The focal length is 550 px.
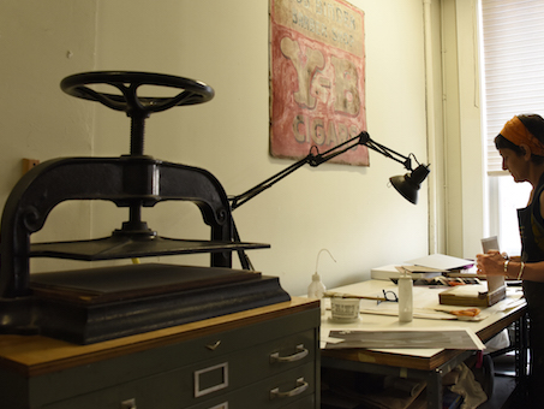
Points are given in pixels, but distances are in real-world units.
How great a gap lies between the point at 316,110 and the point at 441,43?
1.92 metres

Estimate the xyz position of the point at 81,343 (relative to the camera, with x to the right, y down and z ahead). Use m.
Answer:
(-0.27, 0.19, 0.80)

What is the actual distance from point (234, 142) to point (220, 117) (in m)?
0.12

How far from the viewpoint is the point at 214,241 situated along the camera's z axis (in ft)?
3.67

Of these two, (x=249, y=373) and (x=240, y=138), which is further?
(x=240, y=138)

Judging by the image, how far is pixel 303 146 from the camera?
248 centimetres

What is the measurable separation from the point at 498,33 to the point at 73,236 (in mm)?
3410

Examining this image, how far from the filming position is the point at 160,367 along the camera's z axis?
868mm

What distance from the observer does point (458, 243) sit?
3.94m

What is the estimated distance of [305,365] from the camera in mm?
1168

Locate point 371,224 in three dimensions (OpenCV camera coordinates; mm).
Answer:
(550, 109, 3032)

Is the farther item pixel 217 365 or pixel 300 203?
pixel 300 203

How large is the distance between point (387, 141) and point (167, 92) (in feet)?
5.54

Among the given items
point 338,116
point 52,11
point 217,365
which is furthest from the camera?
point 338,116

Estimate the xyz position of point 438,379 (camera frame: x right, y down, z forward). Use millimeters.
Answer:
(423, 443, 1395)

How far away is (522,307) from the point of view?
211cm

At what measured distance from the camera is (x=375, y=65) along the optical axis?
3.12 m

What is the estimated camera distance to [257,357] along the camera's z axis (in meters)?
1.04

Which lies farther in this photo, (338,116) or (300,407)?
(338,116)

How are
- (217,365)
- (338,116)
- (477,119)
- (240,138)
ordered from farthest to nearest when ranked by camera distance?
(477,119) > (338,116) > (240,138) > (217,365)

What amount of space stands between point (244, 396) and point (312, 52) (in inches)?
74.1

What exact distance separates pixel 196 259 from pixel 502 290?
127 centimetres

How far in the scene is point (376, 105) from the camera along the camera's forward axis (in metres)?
3.11
